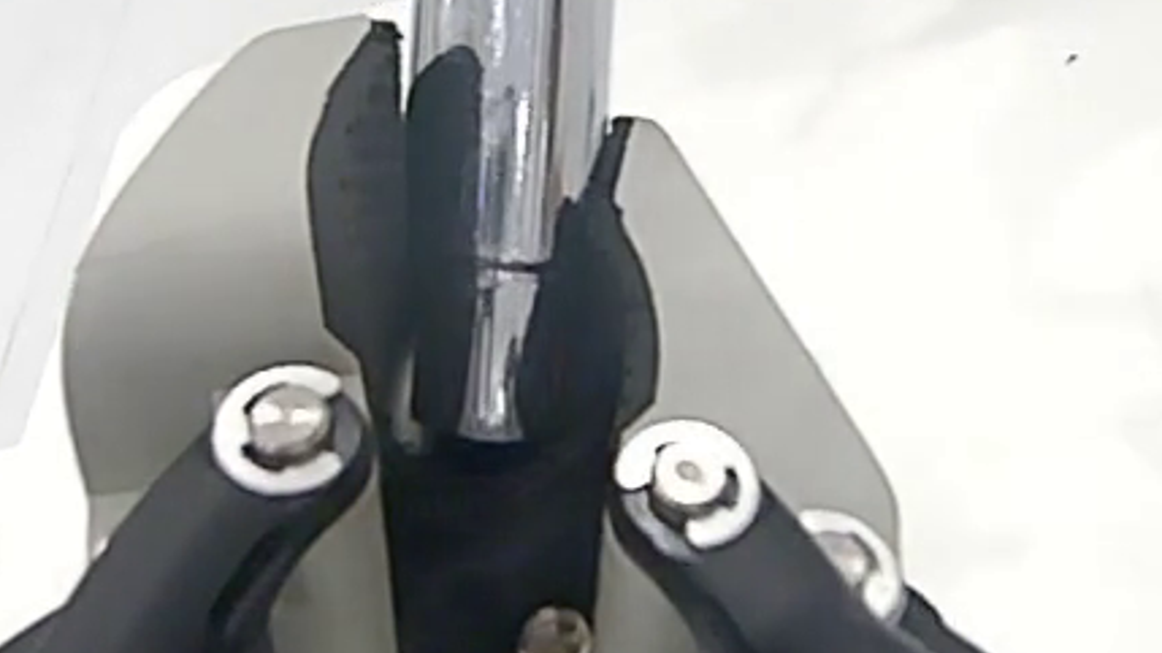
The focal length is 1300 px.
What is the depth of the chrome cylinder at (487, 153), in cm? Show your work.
True size ≈ 1.6 cm
Edges: (414, 149), (595, 160)
Size in pixels = √((595 - 414)² + (160 - 149)²) = 181 px
Depth = focal length · true size / size in pixels = 1300 · 1.6 / 181 = 11.5 cm
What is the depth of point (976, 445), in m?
0.415
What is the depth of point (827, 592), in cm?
8.4
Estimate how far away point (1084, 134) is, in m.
0.484
